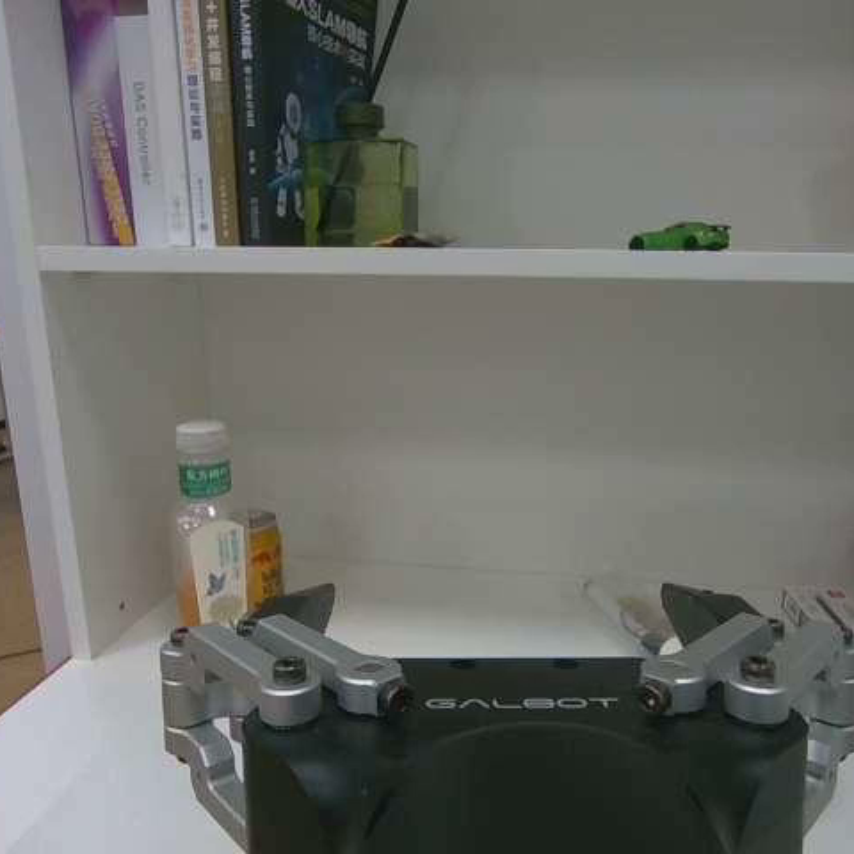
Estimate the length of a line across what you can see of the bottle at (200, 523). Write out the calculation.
Actual span ≈ 5.3 cm
Opposite edges: (175, 523), (241, 523)
Span in the image = 241 - 175 = 66 px
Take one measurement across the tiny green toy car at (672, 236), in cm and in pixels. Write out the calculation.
Actual span ≈ 7.3 cm
Opposite edges: (636, 236), (728, 236)
Span in the image = 728 - 636 = 92 px
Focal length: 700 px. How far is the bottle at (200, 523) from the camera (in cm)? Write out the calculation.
Depth = focal length · actual span / span in the image = 700 · 5.3 / 66 = 56.2 cm
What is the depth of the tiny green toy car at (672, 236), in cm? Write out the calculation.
Depth = focal length · actual span / span in the image = 700 · 7.3 / 92 = 55.5 cm
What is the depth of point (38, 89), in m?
0.511
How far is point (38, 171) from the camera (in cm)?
51.4
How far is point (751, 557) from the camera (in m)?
0.736
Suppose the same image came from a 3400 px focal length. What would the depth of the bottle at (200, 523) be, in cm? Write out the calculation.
Depth = focal length · actual span / span in the image = 3400 · 5.3 / 66 = 273.0 cm
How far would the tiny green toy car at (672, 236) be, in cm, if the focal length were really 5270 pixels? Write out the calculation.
Depth = focal length · actual span / span in the image = 5270 · 7.3 / 92 = 418.2 cm
